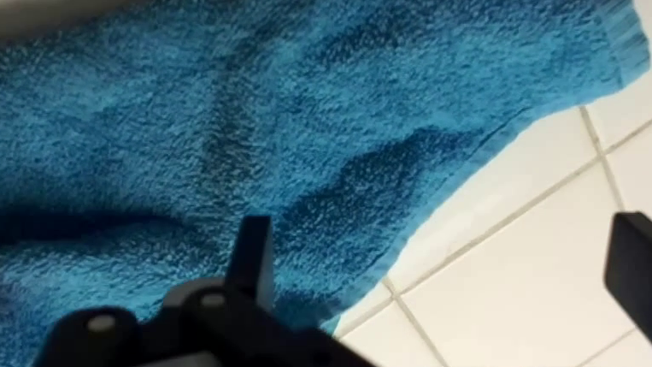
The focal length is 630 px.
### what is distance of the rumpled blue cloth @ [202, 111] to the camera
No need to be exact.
209 mm.

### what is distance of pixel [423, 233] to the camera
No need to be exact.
275 mm.

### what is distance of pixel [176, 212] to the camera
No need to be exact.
220 mm.

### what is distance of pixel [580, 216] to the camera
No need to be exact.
295 mm.

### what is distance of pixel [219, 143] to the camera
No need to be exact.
210 mm.

